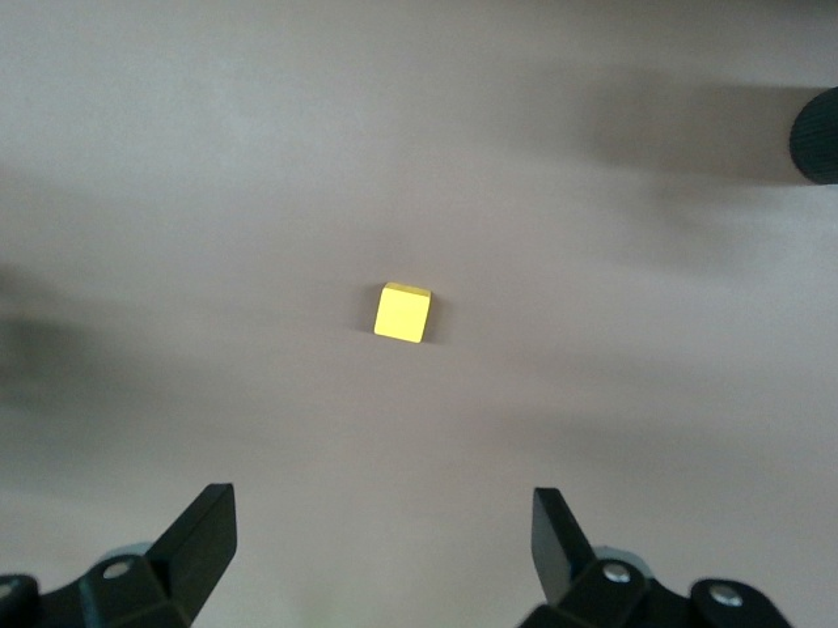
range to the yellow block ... 51.5 centimetres
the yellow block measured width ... 4.9 centimetres
